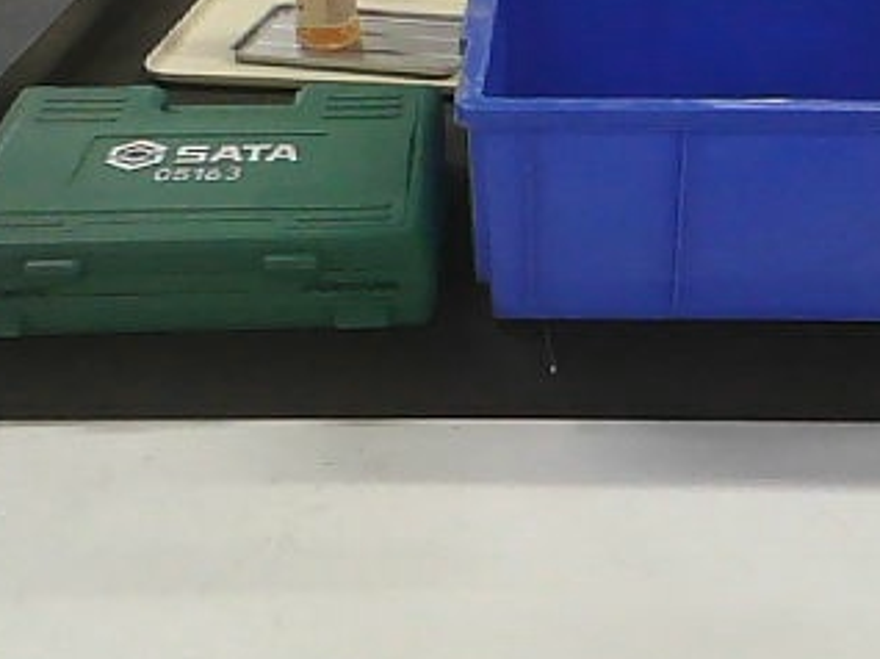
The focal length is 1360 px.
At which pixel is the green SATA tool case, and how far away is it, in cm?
(62, 211), 94.5 cm
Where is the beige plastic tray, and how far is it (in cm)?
(206, 45), 138.0 cm
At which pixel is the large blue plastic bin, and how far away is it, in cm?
(695, 131), 86.4 cm
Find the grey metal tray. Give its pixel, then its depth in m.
(427, 45), 1.384 m
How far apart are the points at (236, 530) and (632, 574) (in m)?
0.24
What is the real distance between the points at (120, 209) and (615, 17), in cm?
45.8
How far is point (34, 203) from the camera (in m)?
0.96
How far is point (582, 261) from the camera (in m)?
0.93
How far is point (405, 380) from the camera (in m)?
0.92
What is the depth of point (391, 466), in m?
0.88
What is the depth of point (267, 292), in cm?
91.7
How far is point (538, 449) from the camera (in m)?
0.90
